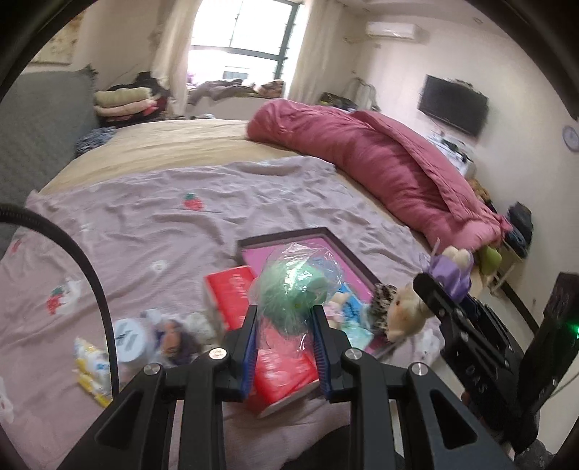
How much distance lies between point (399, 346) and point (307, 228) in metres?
0.319

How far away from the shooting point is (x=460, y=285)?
0.445 feet

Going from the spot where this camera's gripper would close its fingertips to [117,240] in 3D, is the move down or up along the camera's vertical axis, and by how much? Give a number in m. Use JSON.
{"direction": "up", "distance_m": 0.060}

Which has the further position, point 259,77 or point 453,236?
point 259,77

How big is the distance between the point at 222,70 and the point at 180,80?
1.200 meters

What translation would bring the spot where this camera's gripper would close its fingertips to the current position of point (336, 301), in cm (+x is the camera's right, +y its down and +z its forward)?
(7.9, 4.2, 20.7)

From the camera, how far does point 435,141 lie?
1.613 metres

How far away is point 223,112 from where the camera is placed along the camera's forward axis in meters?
2.412

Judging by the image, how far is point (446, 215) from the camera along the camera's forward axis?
55.4 centimetres

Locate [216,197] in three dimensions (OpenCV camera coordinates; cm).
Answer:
(-19.3, -15.1, 57.6)

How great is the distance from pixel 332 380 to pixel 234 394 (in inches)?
1.38

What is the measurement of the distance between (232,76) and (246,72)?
24.9 cm

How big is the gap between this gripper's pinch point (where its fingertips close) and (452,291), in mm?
130

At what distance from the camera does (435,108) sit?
63.56 inches

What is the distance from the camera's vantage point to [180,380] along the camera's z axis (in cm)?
6.5

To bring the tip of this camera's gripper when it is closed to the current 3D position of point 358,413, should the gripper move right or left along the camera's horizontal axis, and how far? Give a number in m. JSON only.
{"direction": "right", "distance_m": 0.021}

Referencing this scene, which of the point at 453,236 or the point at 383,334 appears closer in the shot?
the point at 383,334

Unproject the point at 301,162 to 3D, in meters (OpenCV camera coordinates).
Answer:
(0.057, -0.341, 0.796)

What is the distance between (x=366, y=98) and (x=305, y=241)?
11.022ft

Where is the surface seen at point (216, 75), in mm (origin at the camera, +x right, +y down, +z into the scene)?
(-1070, -2714, 2479)

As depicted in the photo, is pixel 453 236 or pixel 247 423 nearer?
pixel 247 423

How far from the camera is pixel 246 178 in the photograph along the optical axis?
0.695 m

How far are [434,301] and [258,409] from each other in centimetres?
20.5

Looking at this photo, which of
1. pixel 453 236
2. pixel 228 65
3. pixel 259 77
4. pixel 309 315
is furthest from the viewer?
pixel 259 77

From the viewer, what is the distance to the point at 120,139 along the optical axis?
922 mm

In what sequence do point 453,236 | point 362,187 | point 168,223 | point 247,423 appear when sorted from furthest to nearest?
point 362,187, point 453,236, point 168,223, point 247,423

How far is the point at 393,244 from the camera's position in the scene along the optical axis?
22.04 inches
